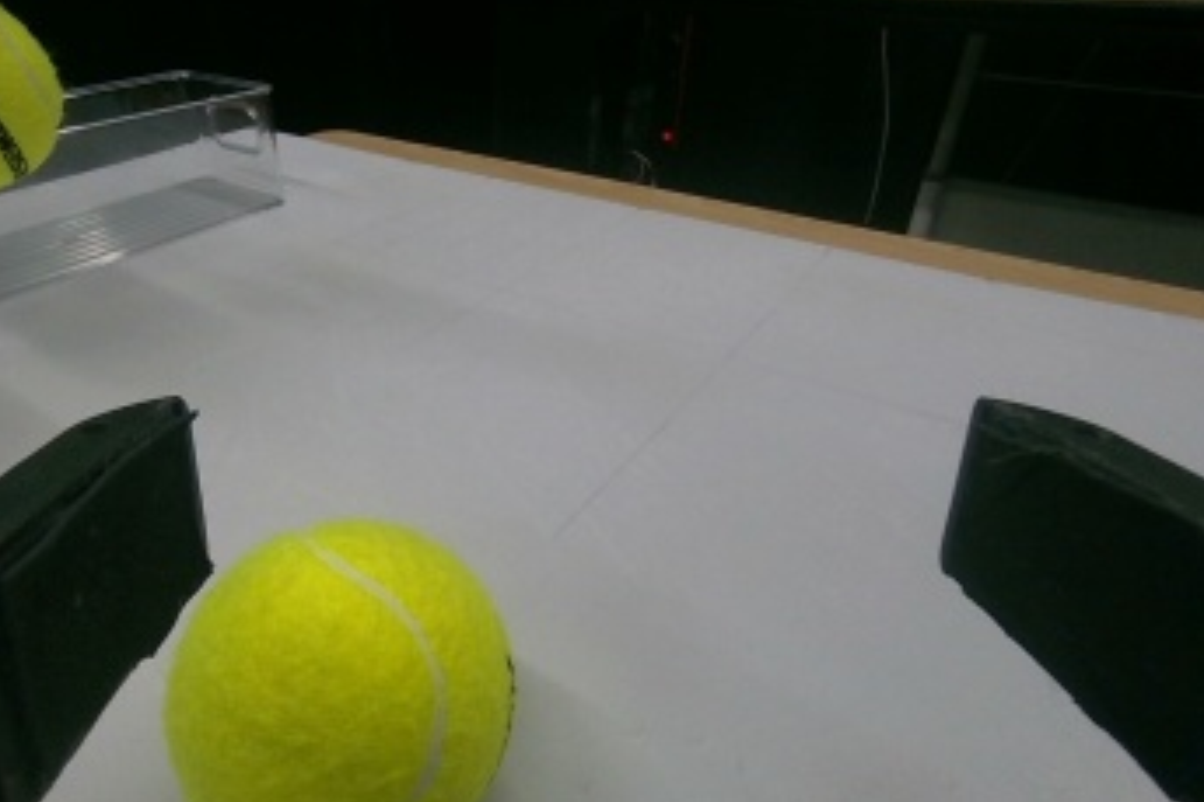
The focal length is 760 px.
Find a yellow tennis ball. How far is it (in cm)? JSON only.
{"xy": [344, 674], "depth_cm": 12.0}
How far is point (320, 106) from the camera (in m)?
1.241
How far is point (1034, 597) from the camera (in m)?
0.079
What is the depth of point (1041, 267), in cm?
42.6
